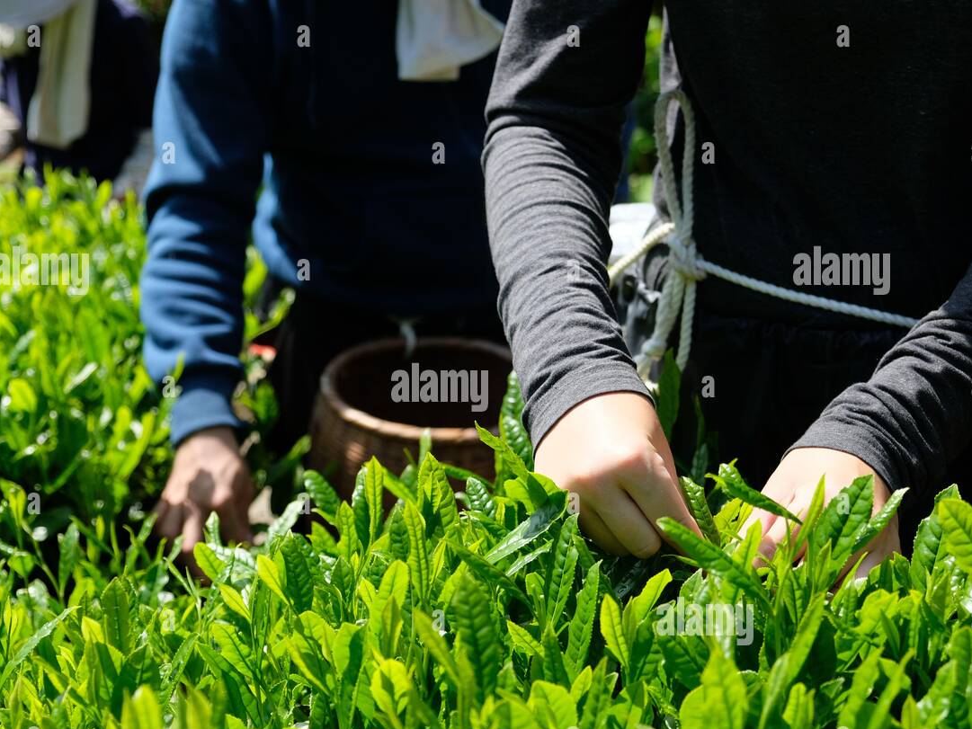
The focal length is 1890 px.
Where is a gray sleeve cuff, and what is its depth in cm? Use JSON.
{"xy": [580, 393], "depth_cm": 145.6}
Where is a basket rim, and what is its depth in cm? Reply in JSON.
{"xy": [397, 426], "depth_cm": 203.7}
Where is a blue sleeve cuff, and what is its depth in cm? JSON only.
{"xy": [205, 404], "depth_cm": 202.9}
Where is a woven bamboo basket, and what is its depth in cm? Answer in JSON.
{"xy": [400, 423], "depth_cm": 242.2}
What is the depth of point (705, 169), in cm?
170.2
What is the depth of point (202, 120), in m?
2.16
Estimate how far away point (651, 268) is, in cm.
177.5
